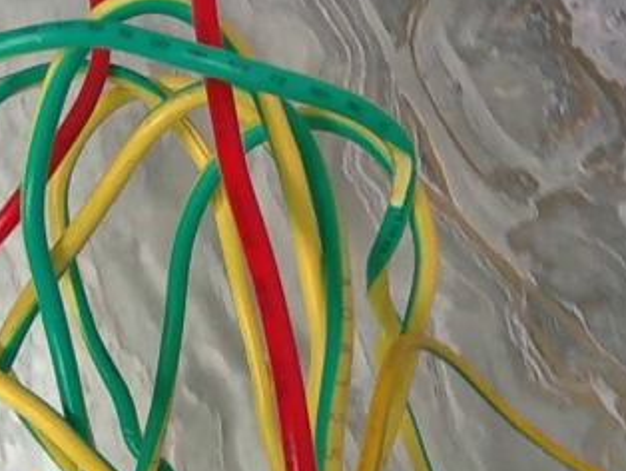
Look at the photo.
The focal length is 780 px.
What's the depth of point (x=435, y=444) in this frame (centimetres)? 15 centimetres
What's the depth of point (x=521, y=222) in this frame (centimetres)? 15 centimetres
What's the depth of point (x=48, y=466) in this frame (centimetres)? 14 centimetres
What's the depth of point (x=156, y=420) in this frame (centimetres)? 13 centimetres
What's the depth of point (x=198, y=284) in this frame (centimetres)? 15 centimetres
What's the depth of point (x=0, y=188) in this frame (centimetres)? 15 centimetres
